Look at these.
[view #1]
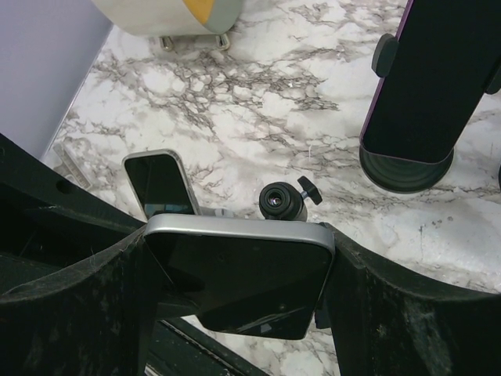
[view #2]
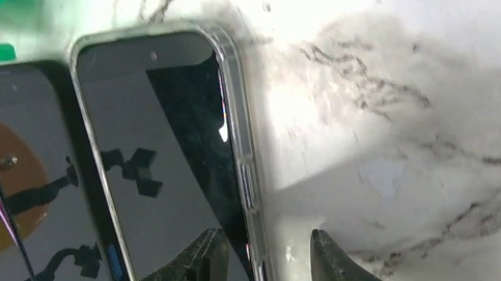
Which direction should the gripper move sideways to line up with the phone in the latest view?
left
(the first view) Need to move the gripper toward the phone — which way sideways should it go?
left
